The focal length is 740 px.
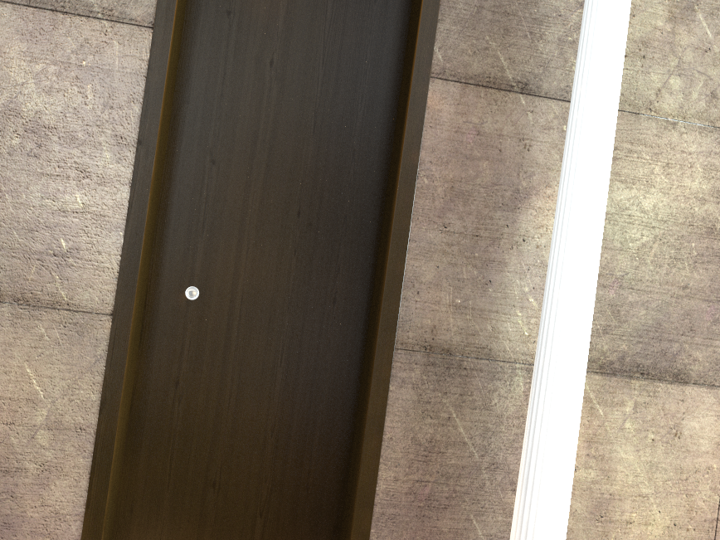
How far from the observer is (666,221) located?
2.82 meters

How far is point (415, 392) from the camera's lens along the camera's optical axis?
106 inches

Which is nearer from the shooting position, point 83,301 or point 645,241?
point 83,301

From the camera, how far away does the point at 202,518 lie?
284 centimetres

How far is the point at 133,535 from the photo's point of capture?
2.81m

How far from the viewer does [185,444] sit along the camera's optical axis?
283cm

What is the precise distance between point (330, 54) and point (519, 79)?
0.74m

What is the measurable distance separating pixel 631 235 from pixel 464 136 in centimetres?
76

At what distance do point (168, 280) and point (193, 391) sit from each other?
43cm

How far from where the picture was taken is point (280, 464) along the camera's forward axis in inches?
113

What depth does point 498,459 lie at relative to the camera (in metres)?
2.75

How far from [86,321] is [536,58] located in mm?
1879

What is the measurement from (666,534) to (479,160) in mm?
1619

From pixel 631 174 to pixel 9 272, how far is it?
7.46 ft

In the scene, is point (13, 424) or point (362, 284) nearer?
point (13, 424)

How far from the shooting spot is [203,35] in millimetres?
2796

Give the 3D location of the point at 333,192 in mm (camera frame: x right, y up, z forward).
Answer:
(-105, 306, 2878)

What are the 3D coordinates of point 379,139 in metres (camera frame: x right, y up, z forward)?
(0.08, 0.52, 2.90)

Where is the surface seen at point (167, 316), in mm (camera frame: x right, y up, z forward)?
(-731, -176, 2805)

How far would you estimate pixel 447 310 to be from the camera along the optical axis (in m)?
2.71
